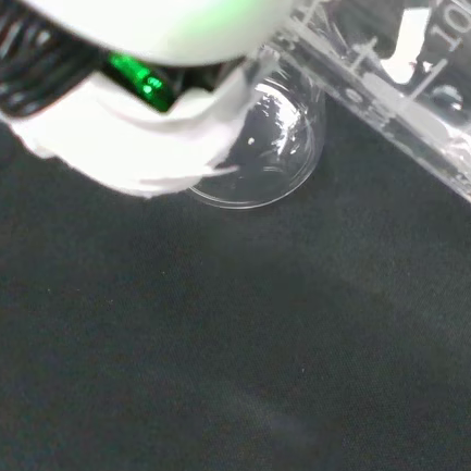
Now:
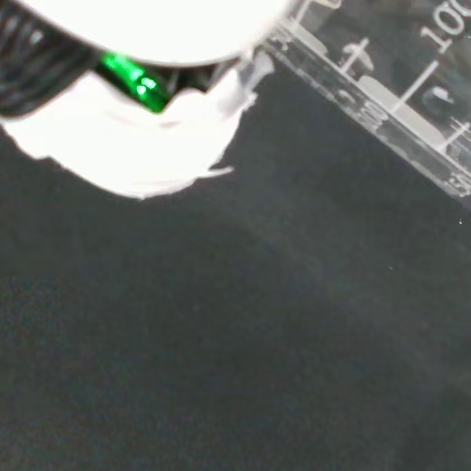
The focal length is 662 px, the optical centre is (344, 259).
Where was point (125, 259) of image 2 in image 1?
[223, 340]
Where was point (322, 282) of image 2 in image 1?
[431, 335]
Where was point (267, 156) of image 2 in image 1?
[352, 217]
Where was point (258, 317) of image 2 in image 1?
[365, 382]
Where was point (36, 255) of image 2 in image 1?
[141, 348]
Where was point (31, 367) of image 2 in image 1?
[141, 459]
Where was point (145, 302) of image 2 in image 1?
[246, 381]
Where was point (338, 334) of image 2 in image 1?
[461, 391]
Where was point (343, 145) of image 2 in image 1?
[431, 191]
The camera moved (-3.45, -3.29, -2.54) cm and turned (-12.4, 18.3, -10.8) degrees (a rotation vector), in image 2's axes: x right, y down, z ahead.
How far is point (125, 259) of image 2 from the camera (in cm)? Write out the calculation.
In image 1: (223, 340)
Lens distortion: small
Without the rotation = (223, 340) rotated by (12.4, -18.3, 10.8) degrees = (-18, 148)
Disparity in x = -18 − 125 = -143 px
Pixels from centre = -18 − 344 = -362 px
Depth = (focal length × move right − pixels from centre × move ahead) / disparity = (662 × (-3.45) − (-362) × (-2.54)) / (-143) = (-2283.9 − 919.48) / (-143) = -3203.38 / (-143) = 22.4 cm
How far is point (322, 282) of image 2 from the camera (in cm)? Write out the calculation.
In image 1: (431, 335)
Lens distortion: small
Without the rotation = (431, 335) rotated by (12.4, -18.3, 10.8) degrees = (216, 186)
Disparity in x = 216 − 322 = -106 px
Pixels from centre = 216 − 344 = -128 px
Depth = (focal length × move right − pixels from centre × move ahead) / disparity = (662 × (-3.45) − (-128) × (-2.54)) / (-106) = (-2283.9 − 325.12) / (-106) = -2609.02 / (-106) = 24.6 cm
